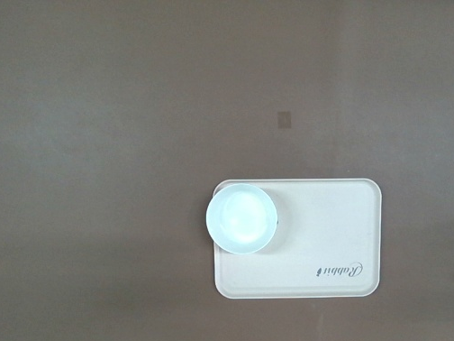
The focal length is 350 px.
Prompt: How wide is the bowl near column 241, row 212, so I know how far to open the claw?
Response: 11.9 centimeters

Prompt: Report the depth value at the bowl near column 241, row 212.
Response: 62.1 centimeters

